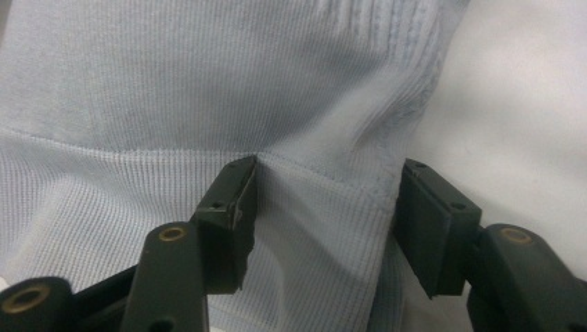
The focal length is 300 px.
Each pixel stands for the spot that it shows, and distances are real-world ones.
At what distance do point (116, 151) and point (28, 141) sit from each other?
1.89 inches

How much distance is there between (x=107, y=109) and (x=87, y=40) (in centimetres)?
2.5

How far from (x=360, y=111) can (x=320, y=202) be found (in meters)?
0.03

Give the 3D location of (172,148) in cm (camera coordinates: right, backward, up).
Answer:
(-4.6, -11.4, 0.6)

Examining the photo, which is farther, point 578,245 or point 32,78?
point 32,78

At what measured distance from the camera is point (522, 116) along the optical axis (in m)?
0.11

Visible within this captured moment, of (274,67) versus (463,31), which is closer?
(274,67)

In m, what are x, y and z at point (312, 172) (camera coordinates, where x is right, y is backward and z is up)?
(0.006, -0.094, -0.002)

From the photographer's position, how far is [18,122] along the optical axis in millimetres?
133

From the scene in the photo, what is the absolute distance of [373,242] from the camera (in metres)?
0.08

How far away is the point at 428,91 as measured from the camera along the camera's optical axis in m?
0.10

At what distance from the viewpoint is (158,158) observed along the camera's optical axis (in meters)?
0.11

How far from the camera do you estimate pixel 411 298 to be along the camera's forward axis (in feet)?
0.31

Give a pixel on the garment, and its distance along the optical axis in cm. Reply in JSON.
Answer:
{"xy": [208, 83], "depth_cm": 10.1}

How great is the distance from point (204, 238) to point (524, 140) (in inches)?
4.44

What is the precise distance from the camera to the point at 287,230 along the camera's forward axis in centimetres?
9.9

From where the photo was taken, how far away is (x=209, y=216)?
71 millimetres

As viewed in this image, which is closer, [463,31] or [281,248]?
[281,248]
